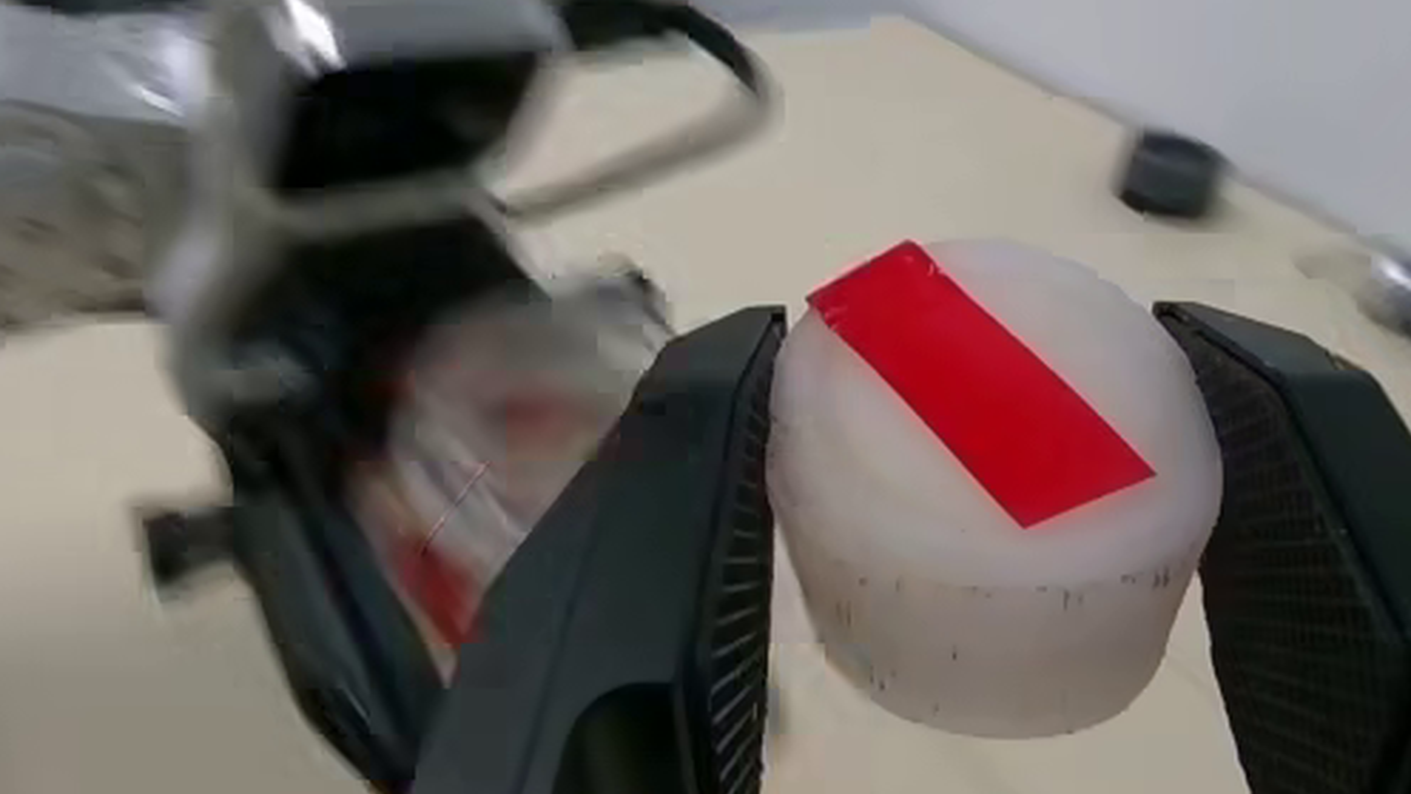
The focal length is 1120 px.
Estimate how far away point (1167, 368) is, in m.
0.089
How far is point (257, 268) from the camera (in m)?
0.188
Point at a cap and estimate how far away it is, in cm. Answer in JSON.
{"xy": [991, 476], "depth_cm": 7.9}
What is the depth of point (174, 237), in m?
0.215
